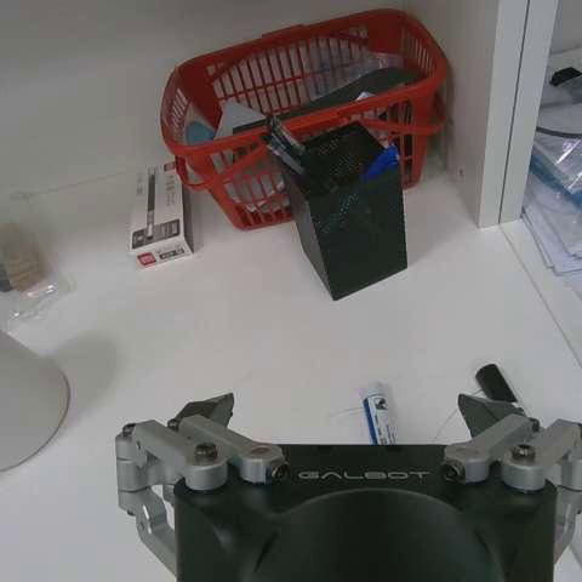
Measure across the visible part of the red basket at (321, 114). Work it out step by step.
Real size ≈ 22.5 cm
Endpoints: (175, 156), (443, 80)
Size in pixels = √((443 - 175)² + (156 - 80)²) = 279 px
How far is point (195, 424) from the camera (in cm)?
14.5
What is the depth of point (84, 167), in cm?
57.8
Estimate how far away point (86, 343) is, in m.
0.425
